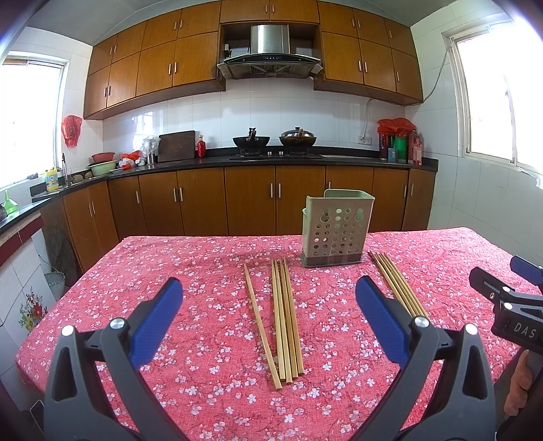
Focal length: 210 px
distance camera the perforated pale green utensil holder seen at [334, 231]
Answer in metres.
Close to 0.383 m.
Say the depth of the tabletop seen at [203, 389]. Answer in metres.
The depth is 0.162 m.
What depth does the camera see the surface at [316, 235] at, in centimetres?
It's roughly 38.4 cm from the lens.
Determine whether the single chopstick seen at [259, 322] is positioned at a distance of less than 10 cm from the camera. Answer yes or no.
no
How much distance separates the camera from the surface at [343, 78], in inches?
It's roughly 56.5 in from the lens.
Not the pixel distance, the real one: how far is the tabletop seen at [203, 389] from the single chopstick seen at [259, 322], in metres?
approx 0.127 m
